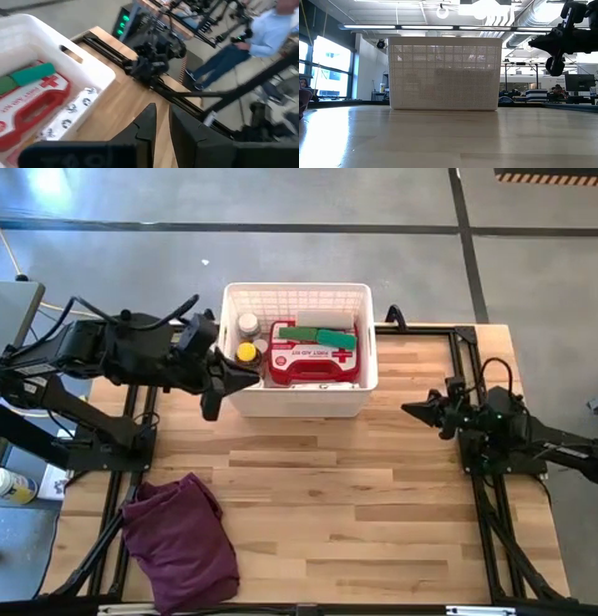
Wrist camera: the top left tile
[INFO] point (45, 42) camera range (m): 0.443
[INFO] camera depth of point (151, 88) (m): 0.784
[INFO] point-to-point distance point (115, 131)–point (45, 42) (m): 0.363
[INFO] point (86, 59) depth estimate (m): 0.441
